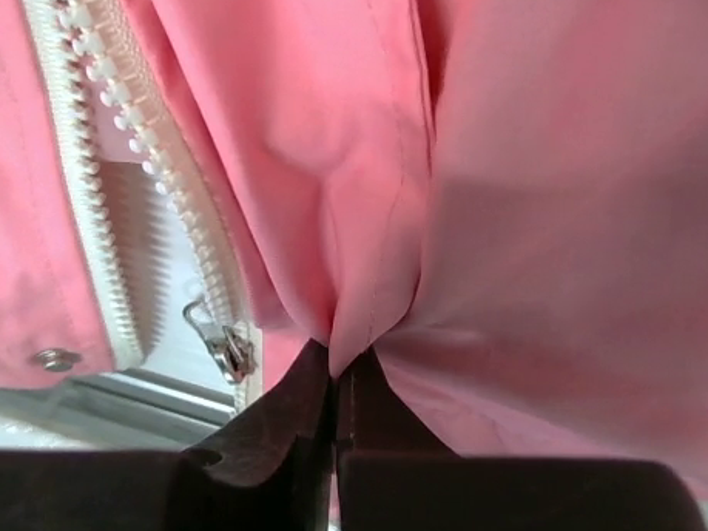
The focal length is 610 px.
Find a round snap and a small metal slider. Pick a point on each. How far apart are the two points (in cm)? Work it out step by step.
Round snap: at (54, 357), depth ≈ 15.3 cm
Small metal slider: at (225, 346), depth ≈ 15.0 cm
Gap across the image ≈ 4.5 cm
Depth gap = 15.3 - 15.0 = 0.3 cm
Distance = sqrt(gap across the image^2 + depth gap^2) = sqrt(4.5^2 + 0.3^2) = 4.5 cm
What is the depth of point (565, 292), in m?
0.12
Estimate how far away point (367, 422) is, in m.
0.09
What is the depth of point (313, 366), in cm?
11.6
